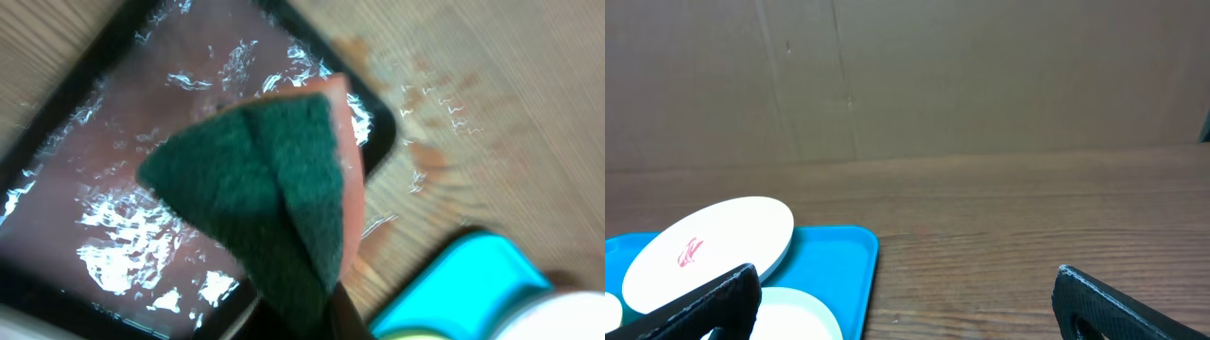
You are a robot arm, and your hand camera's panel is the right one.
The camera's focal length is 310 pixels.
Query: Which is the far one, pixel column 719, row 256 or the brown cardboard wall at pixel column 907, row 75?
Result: brown cardboard wall at pixel column 907, row 75
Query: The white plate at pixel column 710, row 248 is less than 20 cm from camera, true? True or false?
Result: False
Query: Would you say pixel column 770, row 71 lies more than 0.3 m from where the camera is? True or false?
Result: True
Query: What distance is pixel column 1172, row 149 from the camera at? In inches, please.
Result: 21.8
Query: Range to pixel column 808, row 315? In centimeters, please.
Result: 29.1
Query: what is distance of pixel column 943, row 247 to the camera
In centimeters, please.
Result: 37.8
